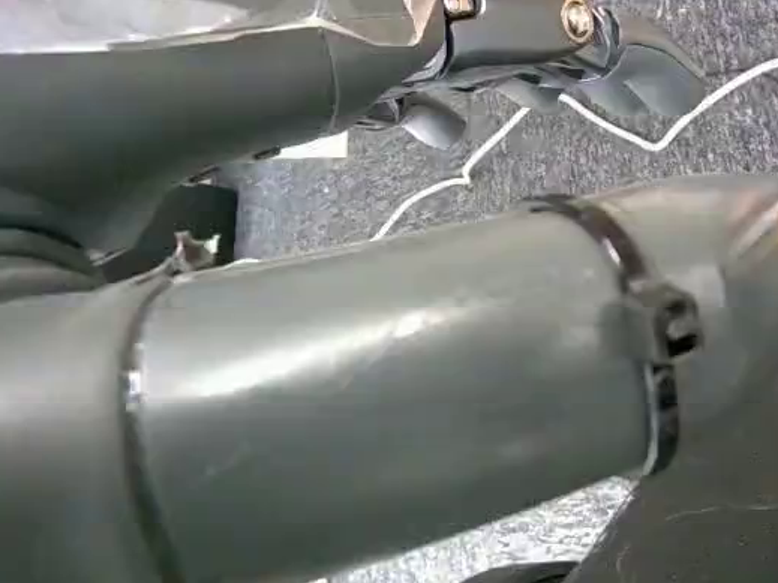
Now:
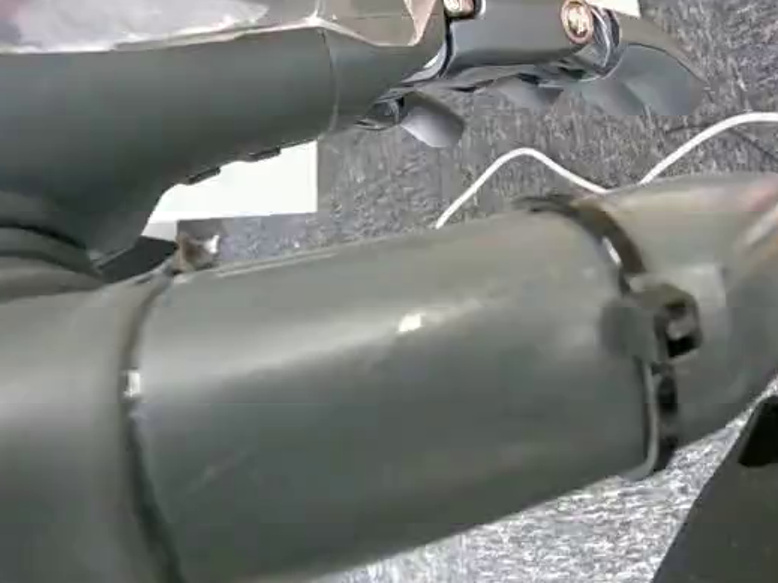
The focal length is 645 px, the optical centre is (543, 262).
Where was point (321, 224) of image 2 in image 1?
[350, 169]
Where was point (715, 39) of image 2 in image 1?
out of view
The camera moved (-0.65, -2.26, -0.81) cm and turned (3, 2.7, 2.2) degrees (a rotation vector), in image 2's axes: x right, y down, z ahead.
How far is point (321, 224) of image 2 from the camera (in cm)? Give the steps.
Same point in image 1: (350, 169)
Lens distortion: small
With the camera's turn undone = (350, 169) rotated by (-3, -2.7, -2.2) degrees = (315, 210)
Disparity in y = 210 - 224 = -14 px
Pixels from centre = 210 - 262 = -52 px
Depth = (focal length × move down - pixels from centre × move ahead) / disparity = (645 × (-2.26) - (-52) × (-0.81)) / (-14) = (-1457.7 - 42.12) / (-14) = -1499.82 / (-14) = 107.1 cm
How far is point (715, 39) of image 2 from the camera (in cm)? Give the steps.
Same point in image 1: out of view, so can't triangulate
Estimated depth ≈ 67.9 cm
